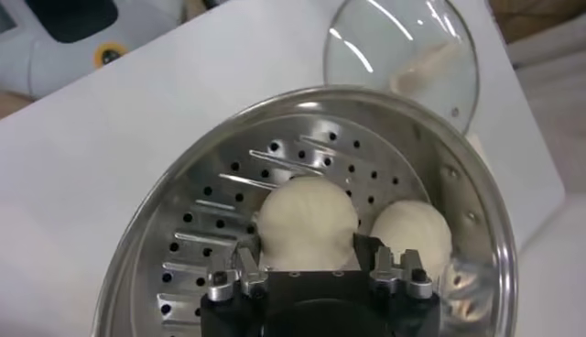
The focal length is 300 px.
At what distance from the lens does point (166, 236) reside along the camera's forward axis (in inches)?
8.80

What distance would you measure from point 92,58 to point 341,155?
32.62 inches

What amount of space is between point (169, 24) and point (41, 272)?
76.9 cm

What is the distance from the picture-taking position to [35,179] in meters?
0.321

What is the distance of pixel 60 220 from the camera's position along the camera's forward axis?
32.8cm

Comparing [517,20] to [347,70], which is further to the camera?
[517,20]

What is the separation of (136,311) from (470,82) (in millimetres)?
568

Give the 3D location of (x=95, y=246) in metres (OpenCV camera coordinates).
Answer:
(-0.226, 0.082, 0.338)

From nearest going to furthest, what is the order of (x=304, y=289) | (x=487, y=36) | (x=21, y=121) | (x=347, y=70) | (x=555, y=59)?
(x=304, y=289) → (x=21, y=121) → (x=347, y=70) → (x=487, y=36) → (x=555, y=59)

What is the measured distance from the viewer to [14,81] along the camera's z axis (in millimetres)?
735

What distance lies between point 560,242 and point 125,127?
0.713m

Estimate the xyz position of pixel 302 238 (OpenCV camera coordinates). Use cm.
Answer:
(0.5, 4.8, 22.5)

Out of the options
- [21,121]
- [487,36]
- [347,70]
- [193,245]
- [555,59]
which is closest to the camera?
[193,245]

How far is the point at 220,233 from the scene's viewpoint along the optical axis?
0.238m

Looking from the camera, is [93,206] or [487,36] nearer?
[93,206]

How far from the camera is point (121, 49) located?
816 mm

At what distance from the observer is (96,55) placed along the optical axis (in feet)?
2.607

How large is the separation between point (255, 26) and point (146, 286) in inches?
13.21

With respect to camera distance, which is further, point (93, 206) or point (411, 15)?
point (411, 15)

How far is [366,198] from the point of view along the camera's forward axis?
0.931 feet

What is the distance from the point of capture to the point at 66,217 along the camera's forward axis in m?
0.329

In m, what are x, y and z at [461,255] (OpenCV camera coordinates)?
(0.156, 0.075, 0.280)

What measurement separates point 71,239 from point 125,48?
26.74 inches
